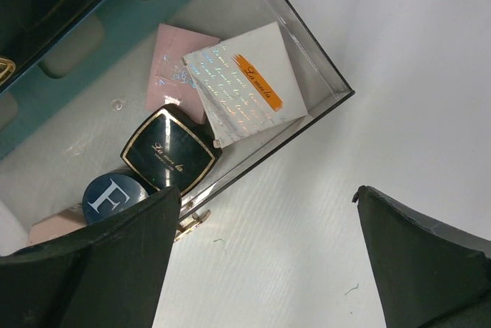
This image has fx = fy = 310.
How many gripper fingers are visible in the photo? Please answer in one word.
Two
how far do I still have to push forward to be even with the pink square seen at (172, 66)
I need it in cm.
14 cm
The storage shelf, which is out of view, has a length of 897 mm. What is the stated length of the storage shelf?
897 mm
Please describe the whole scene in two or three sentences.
A transparent container with a dark rim lies at an angle on a white surface and holds a dark case with gold trim, a round dark blue item with a pale letter, a pink square item and a shiny whitish square item with an orange label. Two dark gripper fingers reach in from the lower left and lower right. The right side of the white surface is largely empty.
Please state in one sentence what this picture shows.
The picture shows a clear tray holding several cosmetic-style items on a white surface, with the dark fingers of a gripper at the lower edge.
Does reaching the pink square seen at (172, 66) mean moving the hand left or right?
left
